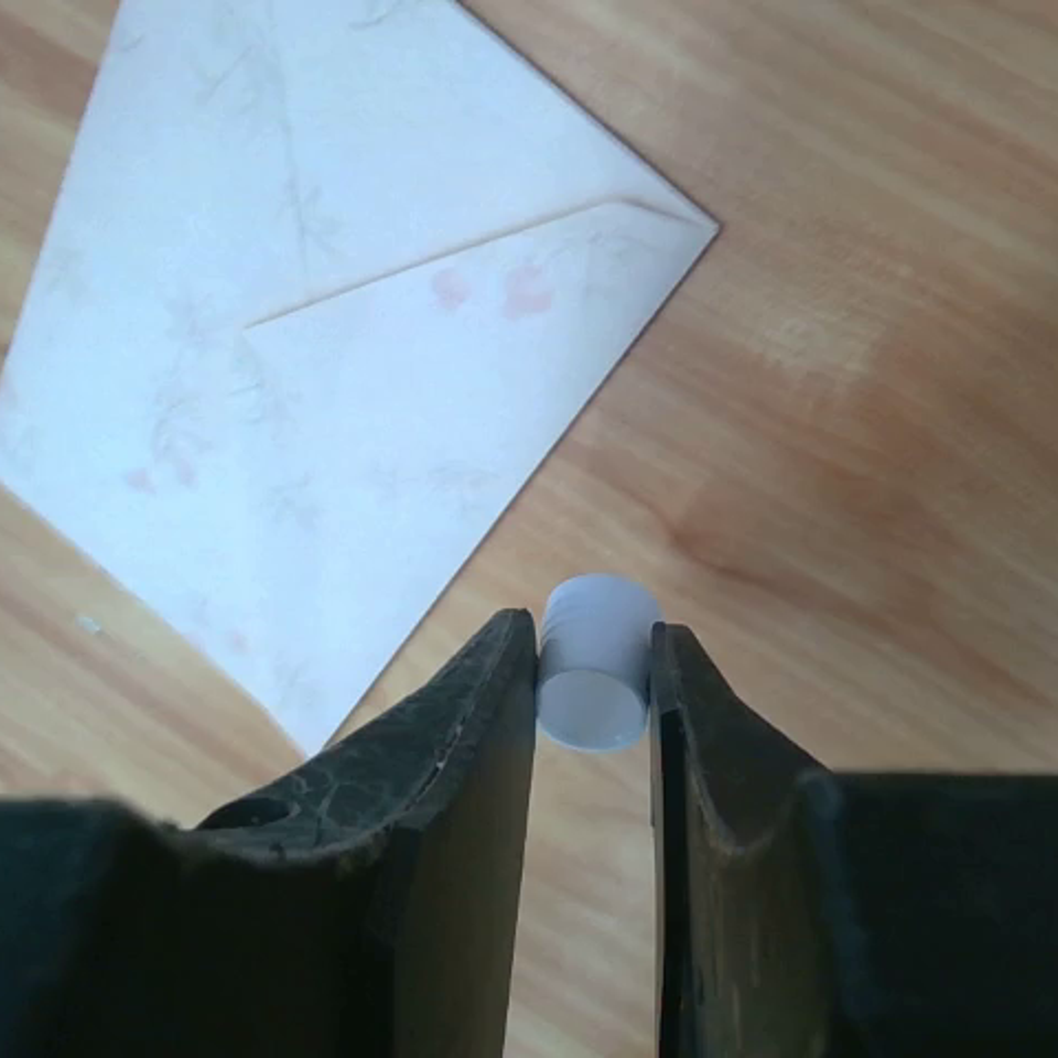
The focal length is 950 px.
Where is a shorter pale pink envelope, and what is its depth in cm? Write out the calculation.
Location: (369, 254)
Opposite edges: (76, 144), (521, 486)
Size in pixels = √((521 - 76)² + (486 - 144)²) = 561 px
Real size ≈ 11.3 cm
Depth = focal length · real size / size in pixels = 950 · 11.3 / 561 = 19.1 cm
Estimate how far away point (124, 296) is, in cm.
19.7
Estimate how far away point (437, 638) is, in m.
0.208
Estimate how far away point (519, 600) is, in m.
0.196
